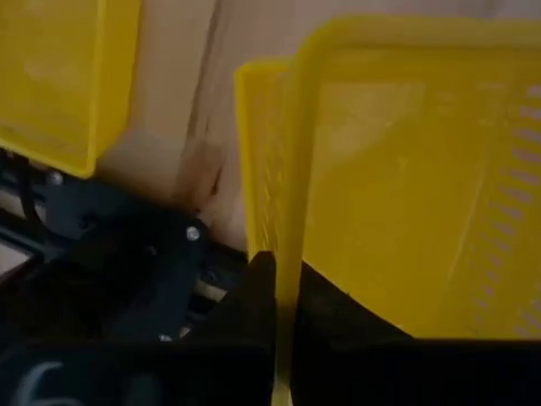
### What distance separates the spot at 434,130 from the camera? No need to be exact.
21cm

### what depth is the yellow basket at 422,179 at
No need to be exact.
22cm

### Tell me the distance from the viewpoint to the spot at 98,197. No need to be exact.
25cm

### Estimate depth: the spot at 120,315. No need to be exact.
22cm

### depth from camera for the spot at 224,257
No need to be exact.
26cm

